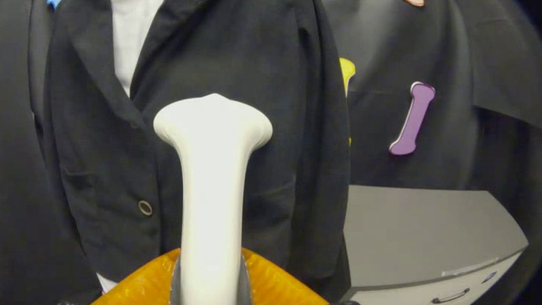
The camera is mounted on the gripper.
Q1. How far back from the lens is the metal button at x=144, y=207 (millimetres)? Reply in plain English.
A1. About 263 mm from the camera.

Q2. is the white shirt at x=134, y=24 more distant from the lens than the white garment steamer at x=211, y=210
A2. Yep.

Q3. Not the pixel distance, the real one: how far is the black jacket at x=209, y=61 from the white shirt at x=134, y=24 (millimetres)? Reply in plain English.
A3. Around 121 mm.

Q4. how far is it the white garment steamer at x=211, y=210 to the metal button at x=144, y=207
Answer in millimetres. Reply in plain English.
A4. Best guess: 192 mm.

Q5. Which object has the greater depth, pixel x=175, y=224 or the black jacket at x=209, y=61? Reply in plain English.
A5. pixel x=175, y=224

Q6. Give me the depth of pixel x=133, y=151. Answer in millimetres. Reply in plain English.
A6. Its depth is about 248 mm.

